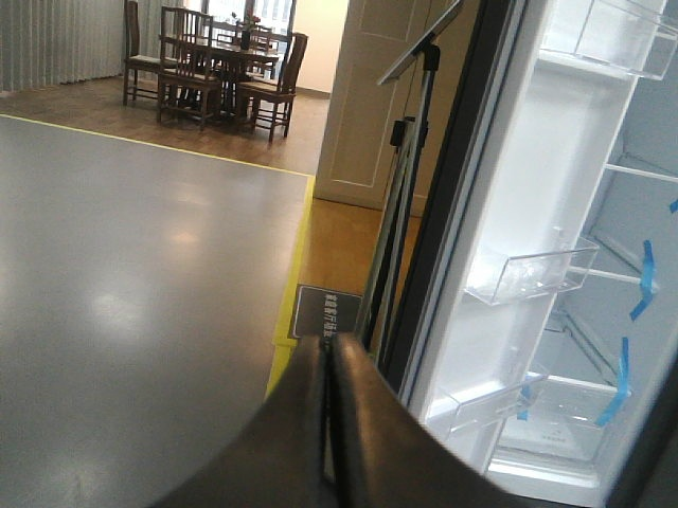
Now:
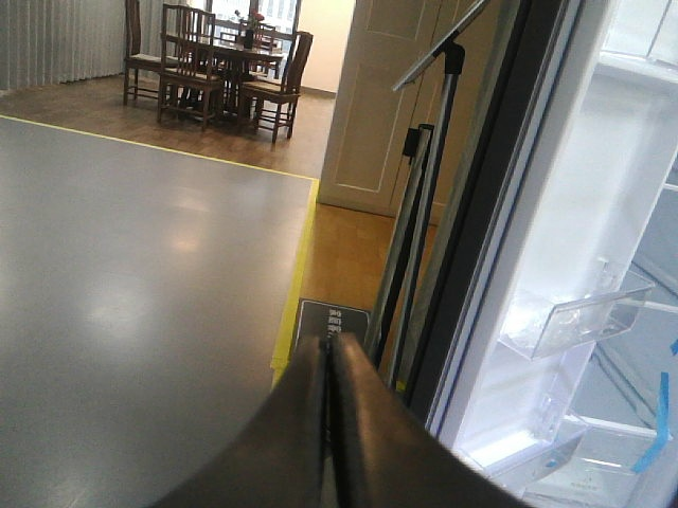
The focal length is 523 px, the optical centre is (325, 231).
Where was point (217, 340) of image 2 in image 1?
[221, 321]
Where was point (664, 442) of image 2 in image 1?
[624, 398]
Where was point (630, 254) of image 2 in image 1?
[580, 224]
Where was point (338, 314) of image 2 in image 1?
[334, 299]
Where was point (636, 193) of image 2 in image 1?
[583, 171]
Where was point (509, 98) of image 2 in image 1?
[468, 90]
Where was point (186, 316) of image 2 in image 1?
[191, 300]
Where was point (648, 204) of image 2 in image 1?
[594, 181]
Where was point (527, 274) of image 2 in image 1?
[489, 239]
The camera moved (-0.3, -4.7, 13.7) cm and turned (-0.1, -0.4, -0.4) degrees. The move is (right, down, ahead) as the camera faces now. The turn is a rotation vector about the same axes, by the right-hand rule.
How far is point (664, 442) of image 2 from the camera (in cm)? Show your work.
In image 1: (624, 398)
Lens distortion: small
Corrected for the turn = (624, 398) rotated by (0.1, 0.4, 0.4) degrees = (628, 400)
Disparity in y = 400 − 442 = -42 px
Pixels from centre = 400 − 231 = 169 px
Depth = (focal length × move down − pixels from centre × move ahead) ÷ disparity = (523 × (-4.7) − 169 × 13.7) ÷ (-42) = (-2458.1 − 2315.3) ÷ (-42) = -4773.4 ÷ (-42) = 113.7 cm
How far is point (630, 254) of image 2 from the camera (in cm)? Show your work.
In image 1: (580, 224)
Lens distortion: small
Corrected for the turn = (580, 224) rotated by (0.1, 0.4, 0.4) degrees = (585, 225)
Disparity in x = 585 − 630 = -45 px
Pixels from centre = 585 − 325 = 260 px
Depth = (focal length × move right − pixels from centre × move ahead) ÷ disparity = (523 × (-0.3) − 260 × 13.7) ÷ (-45) = (-156.9 − 3562) ÷ (-45) = -3718.9 ÷ (-45) = 82.6 cm
